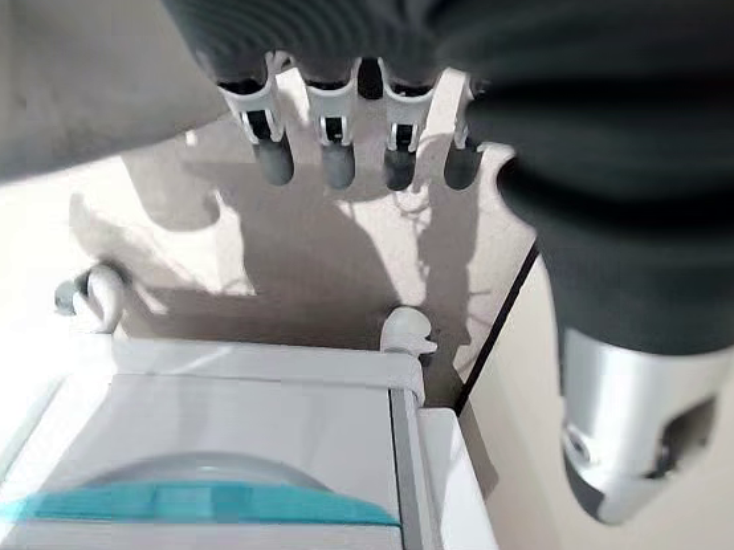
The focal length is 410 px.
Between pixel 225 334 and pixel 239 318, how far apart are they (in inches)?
1.93

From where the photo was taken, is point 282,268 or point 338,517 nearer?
point 338,517

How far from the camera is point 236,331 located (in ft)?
2.595

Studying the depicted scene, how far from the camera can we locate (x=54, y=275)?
743mm

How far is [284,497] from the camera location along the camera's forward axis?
450 millimetres

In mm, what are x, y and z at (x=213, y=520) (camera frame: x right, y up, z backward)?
(-166, -265, -422)

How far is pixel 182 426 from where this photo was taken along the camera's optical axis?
20.68 inches

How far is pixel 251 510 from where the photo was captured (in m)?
0.435

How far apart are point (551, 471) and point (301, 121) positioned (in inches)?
25.50

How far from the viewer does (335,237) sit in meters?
0.698

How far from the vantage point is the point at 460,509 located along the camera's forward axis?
0.493m

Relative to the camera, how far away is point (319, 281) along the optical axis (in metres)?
0.738

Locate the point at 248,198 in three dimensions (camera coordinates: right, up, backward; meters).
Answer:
(-0.195, 0.125, -0.669)

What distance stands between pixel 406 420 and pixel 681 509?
30.9cm

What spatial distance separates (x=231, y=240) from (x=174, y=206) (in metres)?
0.102

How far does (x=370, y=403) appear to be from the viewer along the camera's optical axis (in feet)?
1.934

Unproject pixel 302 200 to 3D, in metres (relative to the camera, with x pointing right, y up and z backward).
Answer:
(-0.107, 0.121, -0.669)

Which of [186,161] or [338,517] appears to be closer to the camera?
[338,517]

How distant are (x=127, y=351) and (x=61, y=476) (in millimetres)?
212

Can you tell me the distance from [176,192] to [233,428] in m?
0.388

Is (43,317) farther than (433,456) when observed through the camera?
Yes
